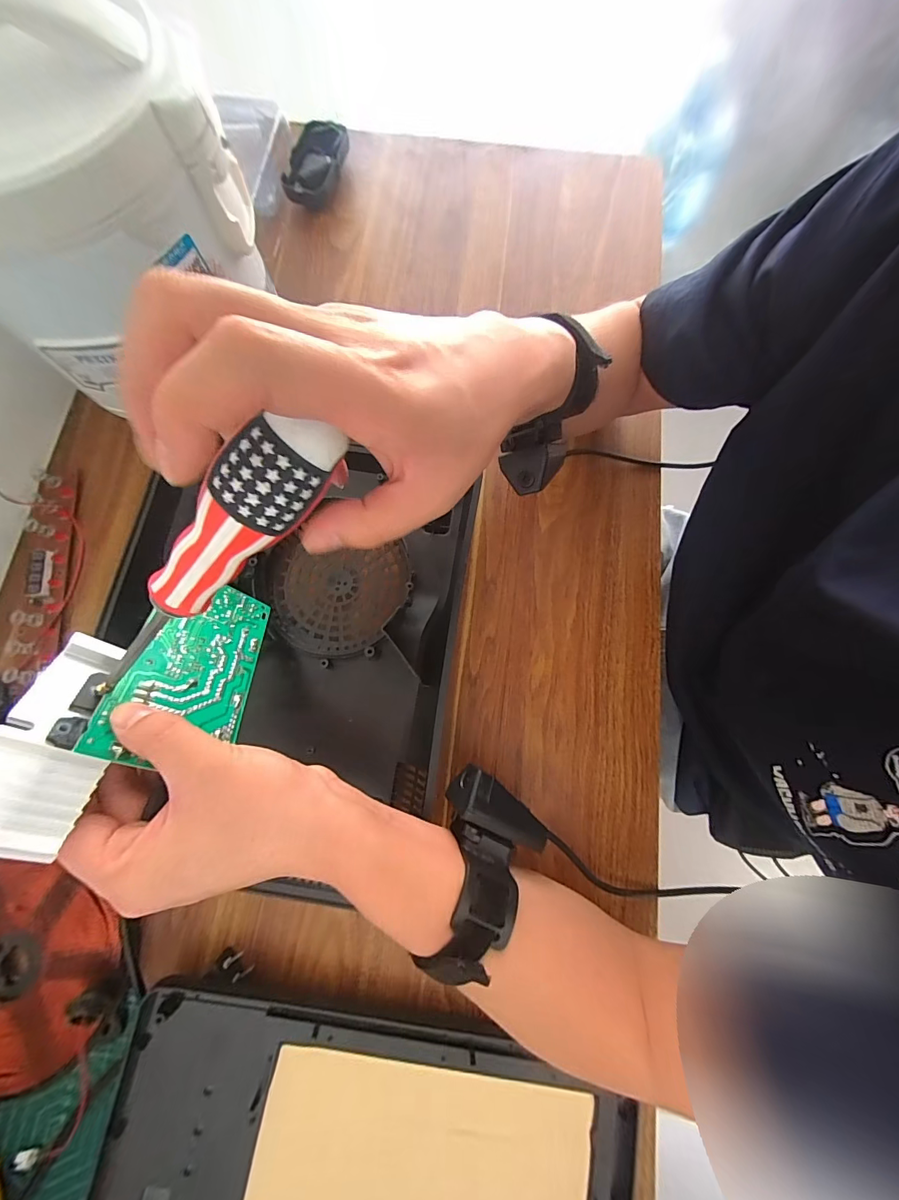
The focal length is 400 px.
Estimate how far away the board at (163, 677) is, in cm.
25.6
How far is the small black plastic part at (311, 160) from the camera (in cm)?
47.3
